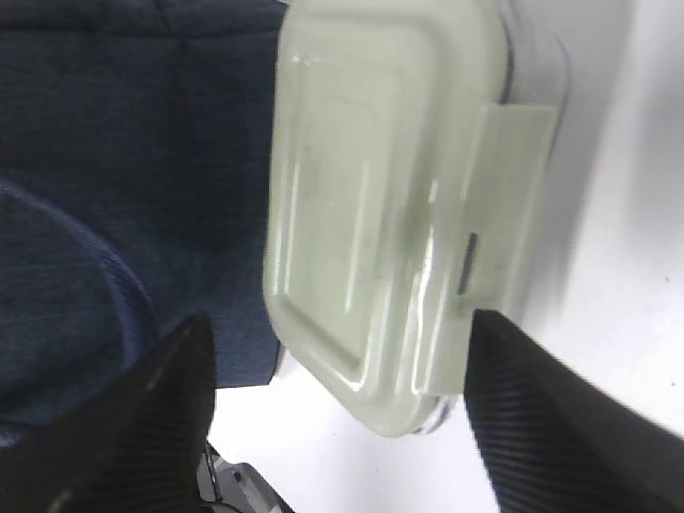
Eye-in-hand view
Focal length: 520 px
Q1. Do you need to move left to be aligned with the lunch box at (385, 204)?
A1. nope

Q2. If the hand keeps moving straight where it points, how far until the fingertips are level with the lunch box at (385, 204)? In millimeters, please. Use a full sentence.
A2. Looking down the gripper's axis, the fingertips are behind the lunch box at (385, 204) by 43 mm.

